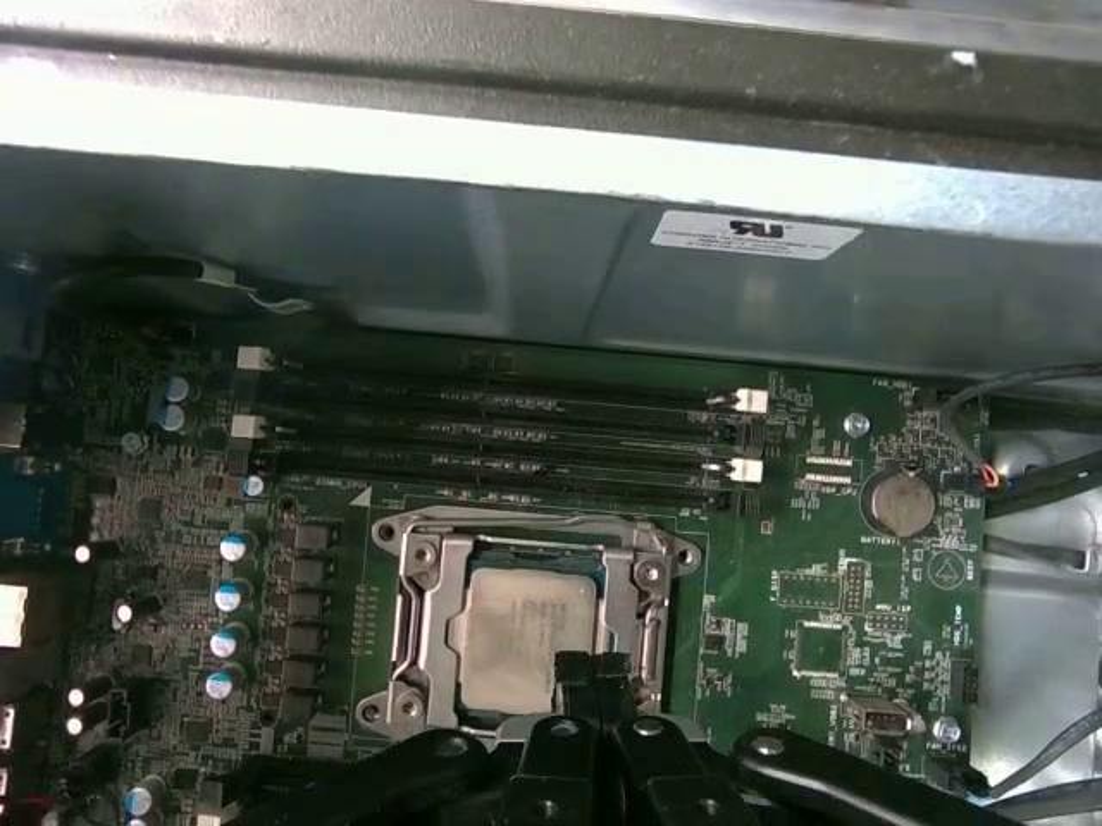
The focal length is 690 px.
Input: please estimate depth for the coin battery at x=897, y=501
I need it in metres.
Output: The coin battery at x=897, y=501 sits about 0.212 m away.
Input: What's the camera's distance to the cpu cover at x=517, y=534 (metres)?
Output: The camera is 0.213 m from the cpu cover at x=517, y=534.
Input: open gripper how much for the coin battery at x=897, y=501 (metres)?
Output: Around 0.022 m across.
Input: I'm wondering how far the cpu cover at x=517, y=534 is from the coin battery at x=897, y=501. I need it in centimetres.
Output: Close to 11.9 cm.
